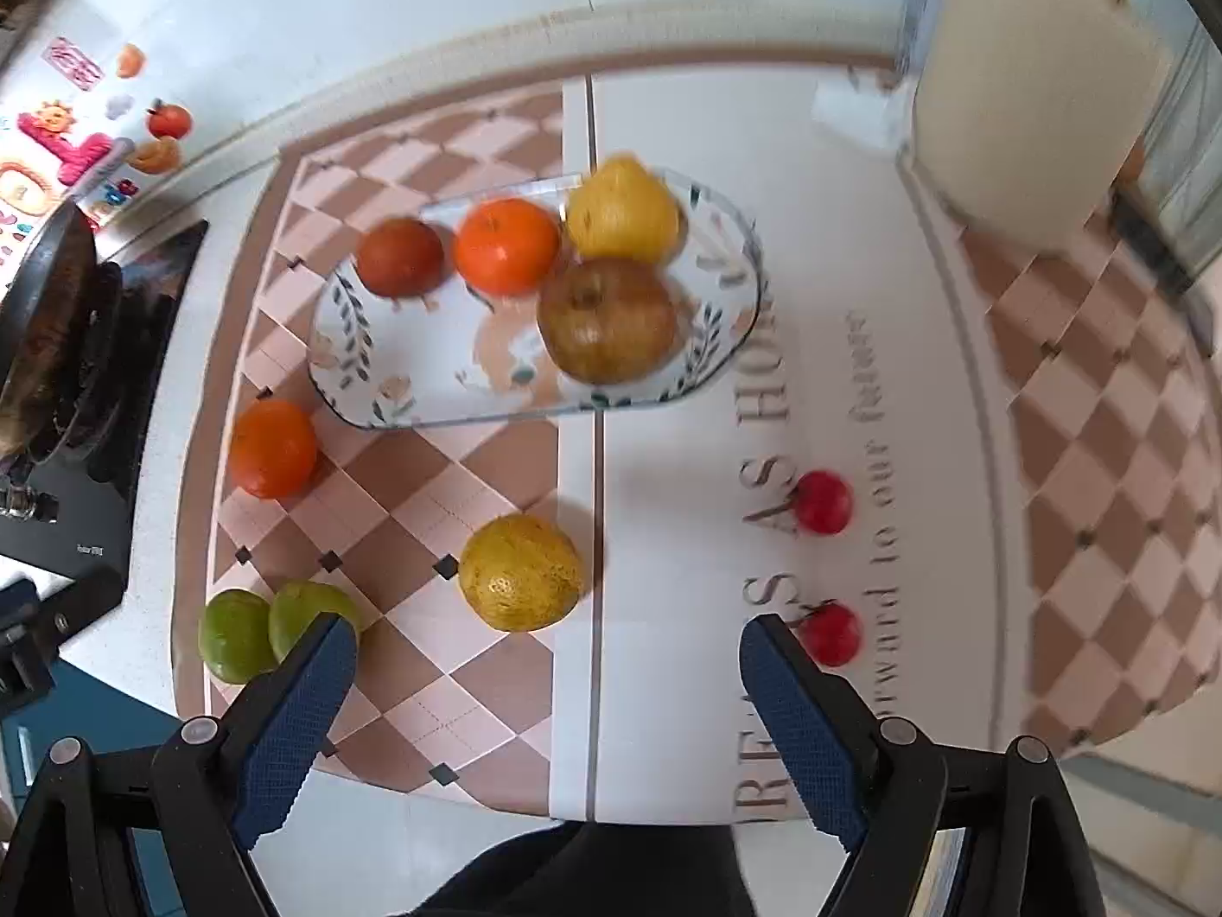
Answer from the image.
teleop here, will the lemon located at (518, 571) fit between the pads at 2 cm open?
no
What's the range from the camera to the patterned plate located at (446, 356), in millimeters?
309 mm
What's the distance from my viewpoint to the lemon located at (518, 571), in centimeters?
22.1 cm
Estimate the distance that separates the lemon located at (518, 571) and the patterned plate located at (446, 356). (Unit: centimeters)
15.0 cm
